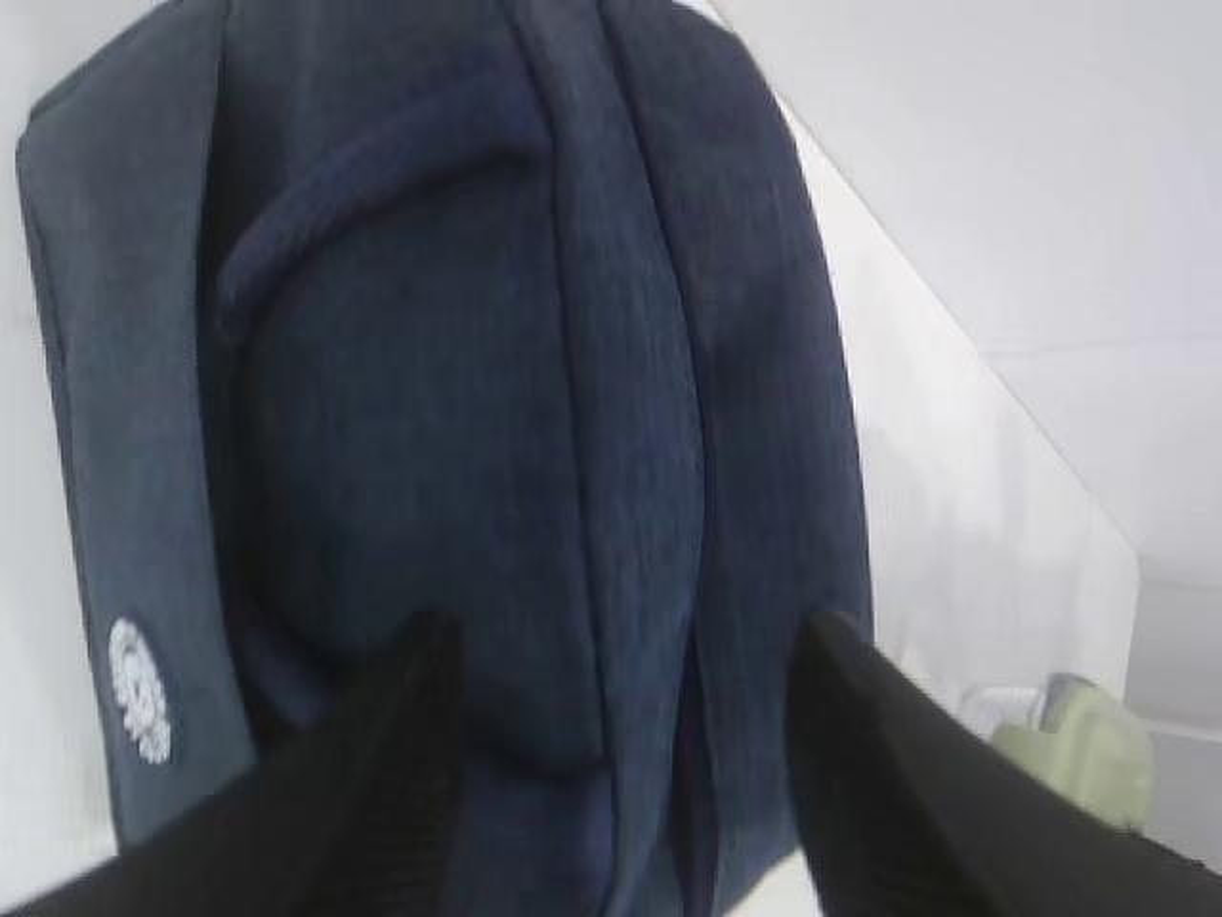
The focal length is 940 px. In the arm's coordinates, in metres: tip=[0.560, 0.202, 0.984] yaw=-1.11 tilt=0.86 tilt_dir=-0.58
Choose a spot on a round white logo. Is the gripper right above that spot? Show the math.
Round white logo: at (134, 669)
Spot straight below the gripper: (348, 608)
Gap right in the image ≈ -0.009 m
Gap up in the image ≈ -0.022 m
Image right, in the arm's axes = (cos(yaw), sin(yaw)) = (cos(-1.11), sin(-1.11)) = (0.445, -0.896)
Image up, in the arm's axes = (-sin(yaw), cos(yaw)) = (0.896, 0.445)
Move = gap right * image right + gap up * image up = -0.009 * (0.445, -0.896) + (-0.022) * (0.896, 0.445) = (-0.024, -0.002) m
Goal = tip + move = (0.560, 0.202) + (-0.024, -0.002) = (0.536, 0.200) m
Distance to move = sqrt((-0.024)^2 + (-0.002)^2) = 0.024 m
Lined up (within 0.02 m)? 0.024 >= 0.02, so no
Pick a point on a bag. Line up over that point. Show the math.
Bag: at (434, 300)
Spot straight below the gripper: (348, 608)
Gap right in the image ≈ 0.001 m
Gap up in the image ≈ 0.053 m
Image right, in the arm's axes = (cos(yaw), sin(yaw)) = (cos(-1.11), sin(-1.11)) = (0.445, -0.896)
Image up, in the arm's axes = (-sin(yaw), cos(yaw)) = (0.896, 0.445)
Move = gap right * image right + gap up * image up = 0.001 * (0.445, -0.896) + 0.053 * (0.896, 0.445) = (0.048, 0.023) m
Goal = tip + move = (0.560, 0.202) + (0.048, 0.023) = (0.608, 0.225) m
Distance to move = sqrt(0.048^2 + 0.023^2) = 0.053 m
Already lined up (within 0.02 m)? 0.053 >= 0.02, so no
